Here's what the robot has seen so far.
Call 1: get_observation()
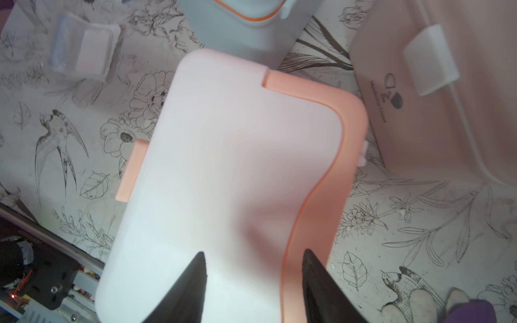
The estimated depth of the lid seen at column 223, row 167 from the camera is 13.2 cm.
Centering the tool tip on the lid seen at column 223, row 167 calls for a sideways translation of 2.2 cm left.
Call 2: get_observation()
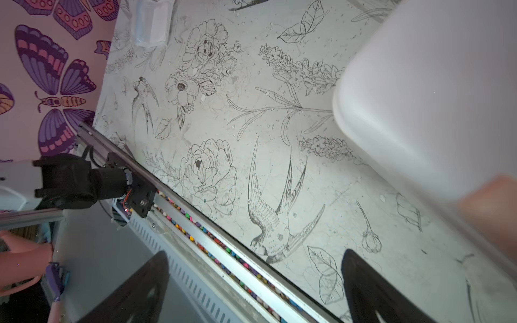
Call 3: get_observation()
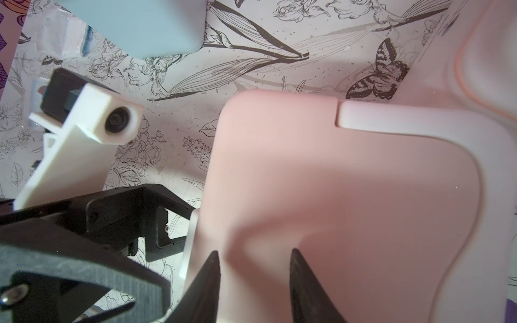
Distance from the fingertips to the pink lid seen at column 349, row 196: 5.9 cm.
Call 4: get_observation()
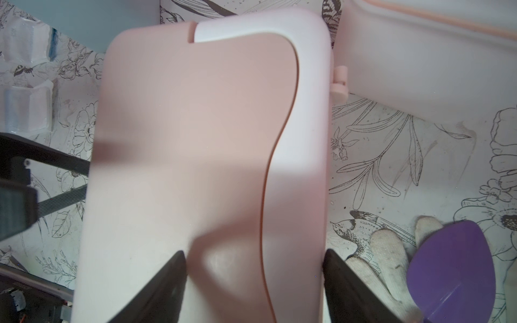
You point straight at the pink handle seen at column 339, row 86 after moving 4.3 cm right and 7.7 cm up.
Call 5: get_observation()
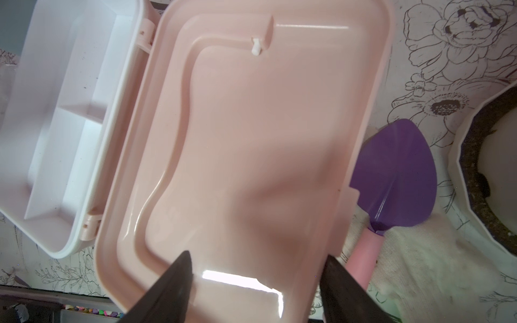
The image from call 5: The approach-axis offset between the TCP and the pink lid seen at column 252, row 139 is 4.8 cm.
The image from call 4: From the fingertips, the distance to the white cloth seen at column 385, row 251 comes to 18.6 cm.
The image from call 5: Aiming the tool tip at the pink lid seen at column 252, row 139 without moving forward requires 0.2 cm left and 4.5 cm up.
